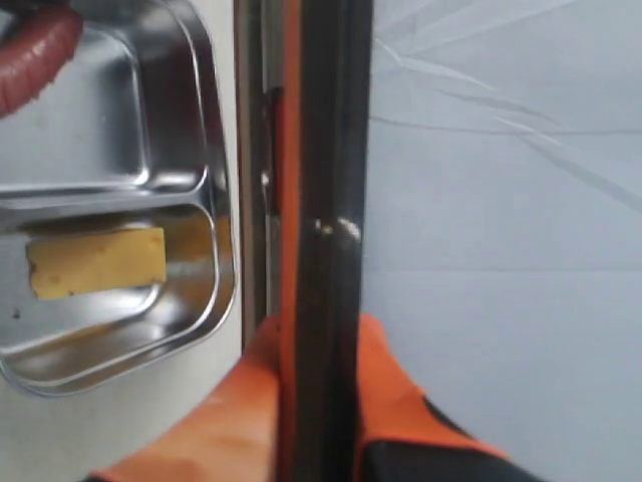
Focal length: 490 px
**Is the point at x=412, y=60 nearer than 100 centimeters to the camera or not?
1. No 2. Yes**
2. Yes

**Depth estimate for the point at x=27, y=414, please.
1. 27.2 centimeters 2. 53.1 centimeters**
1. 27.2 centimeters

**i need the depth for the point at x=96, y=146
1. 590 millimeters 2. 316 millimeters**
2. 316 millimeters

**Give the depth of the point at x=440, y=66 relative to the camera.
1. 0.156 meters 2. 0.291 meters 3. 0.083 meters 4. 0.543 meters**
4. 0.543 meters

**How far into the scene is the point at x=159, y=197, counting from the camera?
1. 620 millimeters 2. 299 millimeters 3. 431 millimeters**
2. 299 millimeters

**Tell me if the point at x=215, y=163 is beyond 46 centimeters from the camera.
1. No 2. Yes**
1. No

